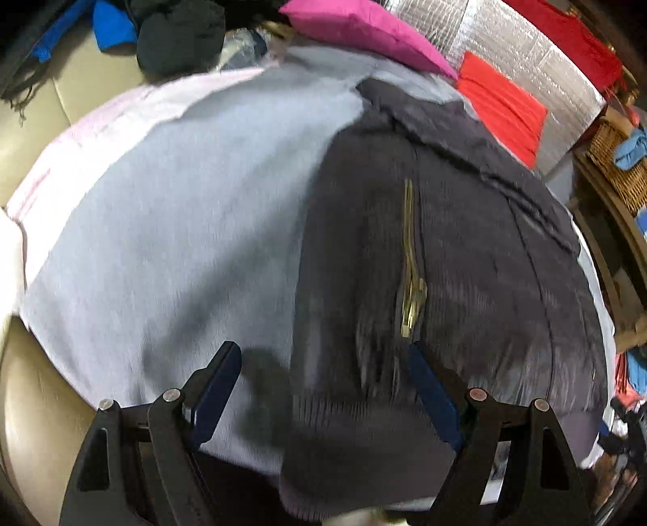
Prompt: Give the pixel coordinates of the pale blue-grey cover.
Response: x=182, y=226

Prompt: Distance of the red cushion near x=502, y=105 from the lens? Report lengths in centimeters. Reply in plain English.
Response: I'd estimate 54.5 centimetres.

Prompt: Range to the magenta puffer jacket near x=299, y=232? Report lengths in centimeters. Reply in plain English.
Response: The camera can't see the magenta puffer jacket from here.

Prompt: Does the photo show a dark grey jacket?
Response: yes

